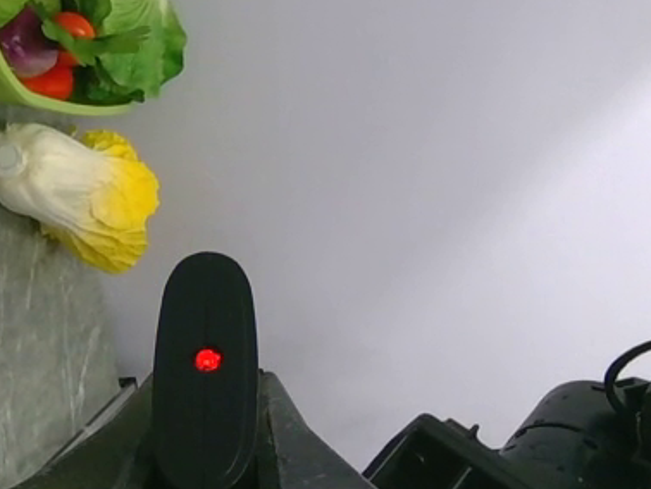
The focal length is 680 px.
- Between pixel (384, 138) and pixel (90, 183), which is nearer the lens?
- Comparing pixel (90, 183) with pixel (384, 138), the nearer to the camera is pixel (90, 183).
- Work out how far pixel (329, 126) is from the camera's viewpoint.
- The camera's distance to pixel (329, 126) comes out to 0.785m.
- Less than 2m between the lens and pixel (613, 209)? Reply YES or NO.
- YES
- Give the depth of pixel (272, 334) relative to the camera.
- The z-distance from the camera to pixel (272, 334) is 0.808m.
